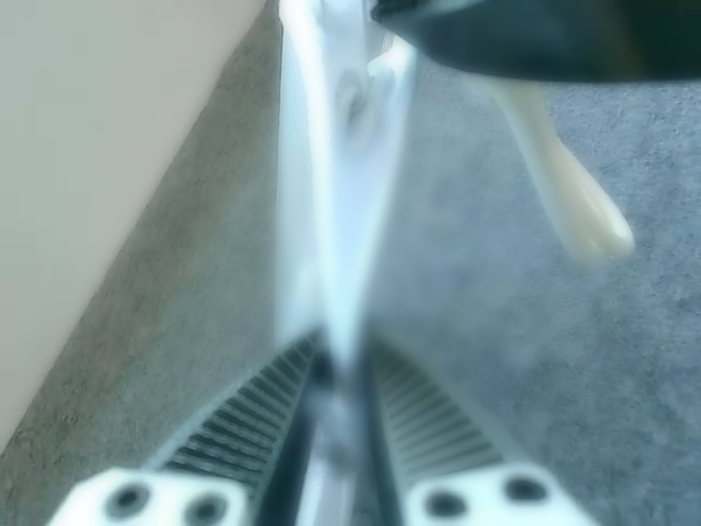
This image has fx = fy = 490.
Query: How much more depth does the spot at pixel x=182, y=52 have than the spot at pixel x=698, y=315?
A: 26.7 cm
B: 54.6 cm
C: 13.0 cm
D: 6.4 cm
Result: A: 26.7 cm
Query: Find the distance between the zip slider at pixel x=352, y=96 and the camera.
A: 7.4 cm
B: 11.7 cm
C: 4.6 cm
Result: B: 11.7 cm
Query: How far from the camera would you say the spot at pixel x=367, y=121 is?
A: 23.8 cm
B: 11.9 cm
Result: B: 11.9 cm
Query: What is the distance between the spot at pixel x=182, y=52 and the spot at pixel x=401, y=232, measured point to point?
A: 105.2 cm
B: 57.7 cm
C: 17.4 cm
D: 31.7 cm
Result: D: 31.7 cm
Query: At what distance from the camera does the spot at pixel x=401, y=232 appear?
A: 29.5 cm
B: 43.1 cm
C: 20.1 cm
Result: A: 29.5 cm
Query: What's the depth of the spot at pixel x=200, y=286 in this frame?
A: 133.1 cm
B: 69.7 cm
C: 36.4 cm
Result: C: 36.4 cm
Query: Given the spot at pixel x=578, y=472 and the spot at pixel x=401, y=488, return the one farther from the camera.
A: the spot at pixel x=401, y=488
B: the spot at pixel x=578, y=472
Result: B: the spot at pixel x=578, y=472
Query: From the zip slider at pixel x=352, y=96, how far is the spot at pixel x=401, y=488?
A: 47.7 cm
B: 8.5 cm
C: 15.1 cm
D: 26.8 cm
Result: B: 8.5 cm
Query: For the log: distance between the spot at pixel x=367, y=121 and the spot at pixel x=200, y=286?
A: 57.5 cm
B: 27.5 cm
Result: B: 27.5 cm
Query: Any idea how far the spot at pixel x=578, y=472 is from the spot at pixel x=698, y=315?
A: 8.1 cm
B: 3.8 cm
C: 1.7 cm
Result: A: 8.1 cm
